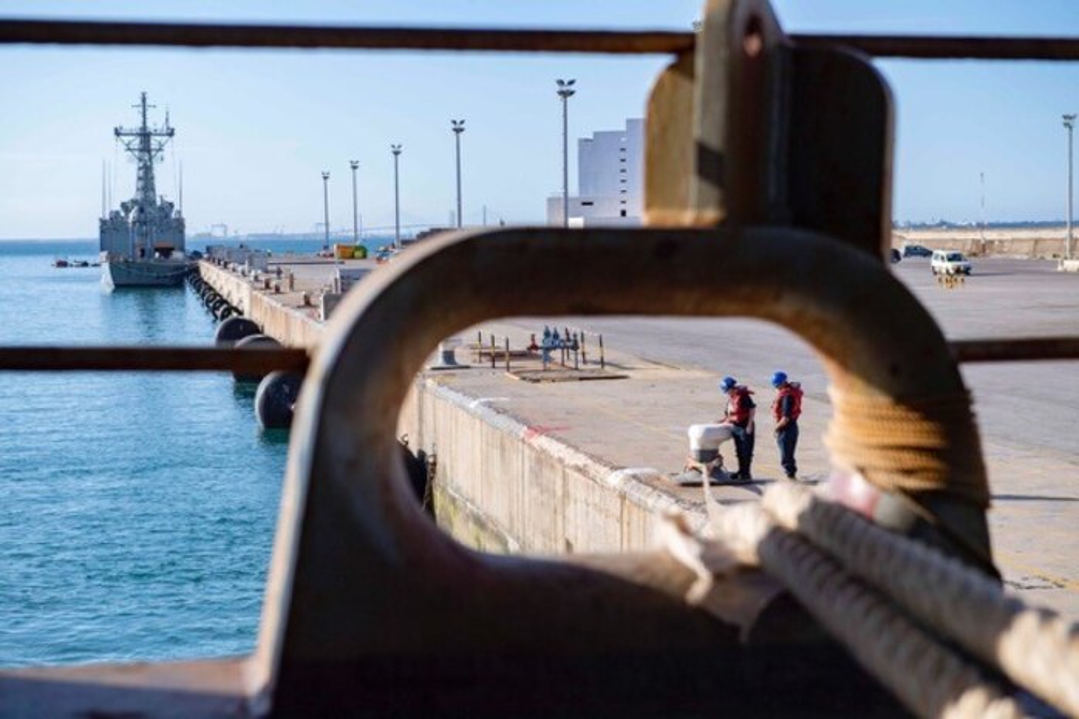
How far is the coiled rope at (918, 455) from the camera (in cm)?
339.3
